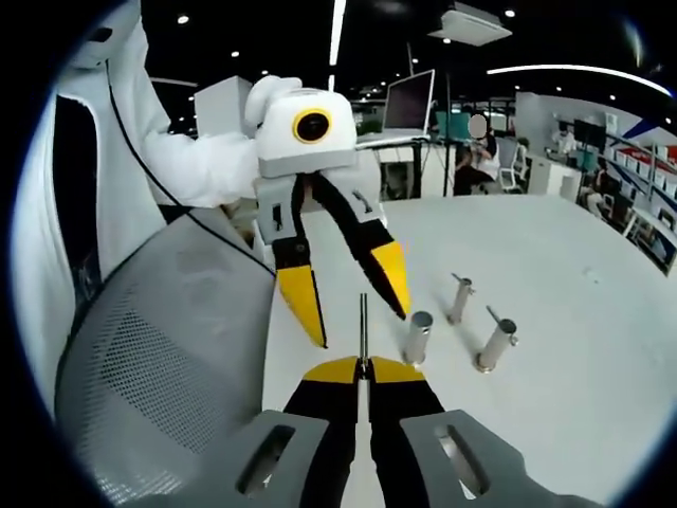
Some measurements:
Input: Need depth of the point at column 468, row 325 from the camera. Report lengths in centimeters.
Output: 24.1cm
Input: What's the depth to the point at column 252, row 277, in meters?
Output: 0.310m
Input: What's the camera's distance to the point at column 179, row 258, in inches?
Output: 8.1in
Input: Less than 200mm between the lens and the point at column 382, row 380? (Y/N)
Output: Y
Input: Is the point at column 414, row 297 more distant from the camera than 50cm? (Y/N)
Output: N
